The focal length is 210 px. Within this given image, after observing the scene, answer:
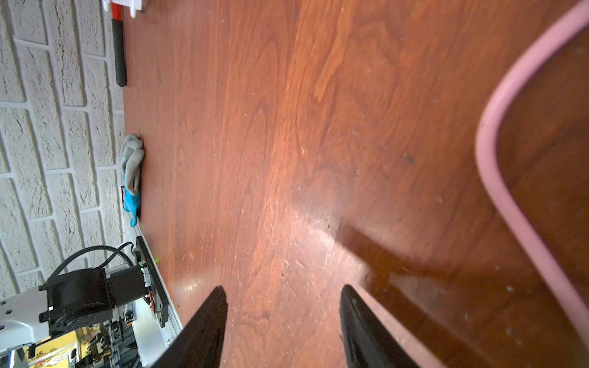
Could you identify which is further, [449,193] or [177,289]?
[177,289]

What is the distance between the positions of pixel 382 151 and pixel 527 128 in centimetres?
4.0

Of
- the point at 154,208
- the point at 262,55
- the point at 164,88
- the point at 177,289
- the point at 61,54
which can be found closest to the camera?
the point at 262,55

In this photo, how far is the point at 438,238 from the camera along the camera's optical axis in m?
0.077

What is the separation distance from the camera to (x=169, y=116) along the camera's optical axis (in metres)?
0.271

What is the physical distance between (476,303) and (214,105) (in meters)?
0.198

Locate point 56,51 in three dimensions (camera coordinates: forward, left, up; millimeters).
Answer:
(441, 482, 257)

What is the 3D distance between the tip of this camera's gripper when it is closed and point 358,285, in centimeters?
4.0

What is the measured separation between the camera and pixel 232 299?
20.1 cm

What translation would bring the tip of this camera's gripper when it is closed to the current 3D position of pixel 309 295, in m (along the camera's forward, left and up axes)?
(0.033, -0.018, -0.016)

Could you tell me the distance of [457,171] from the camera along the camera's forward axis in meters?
0.071

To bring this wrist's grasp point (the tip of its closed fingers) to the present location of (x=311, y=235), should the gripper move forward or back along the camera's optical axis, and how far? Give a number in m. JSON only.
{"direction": "forward", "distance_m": 0.027}

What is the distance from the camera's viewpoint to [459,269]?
0.242ft

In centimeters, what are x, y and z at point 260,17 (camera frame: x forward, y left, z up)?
(13.2, 1.4, 9.6)

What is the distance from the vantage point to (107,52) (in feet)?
1.623

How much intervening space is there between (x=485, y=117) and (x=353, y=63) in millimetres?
52

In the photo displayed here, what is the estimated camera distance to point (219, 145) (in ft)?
0.613

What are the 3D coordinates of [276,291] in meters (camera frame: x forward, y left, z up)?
(0.150, 0.004, -0.077)

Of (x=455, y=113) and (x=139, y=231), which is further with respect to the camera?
(x=139, y=231)

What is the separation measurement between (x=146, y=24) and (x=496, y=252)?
419mm

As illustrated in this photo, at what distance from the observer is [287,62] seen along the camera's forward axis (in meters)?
0.120

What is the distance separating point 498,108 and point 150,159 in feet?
1.371

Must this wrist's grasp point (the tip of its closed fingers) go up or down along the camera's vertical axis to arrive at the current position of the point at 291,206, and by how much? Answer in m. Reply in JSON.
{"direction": "up", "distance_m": 0.034}

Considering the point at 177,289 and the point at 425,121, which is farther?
the point at 177,289

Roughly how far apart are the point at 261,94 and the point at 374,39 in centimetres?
7.5

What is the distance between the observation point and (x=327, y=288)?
4.59 inches

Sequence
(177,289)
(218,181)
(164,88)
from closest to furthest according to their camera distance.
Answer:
(218,181) < (164,88) < (177,289)
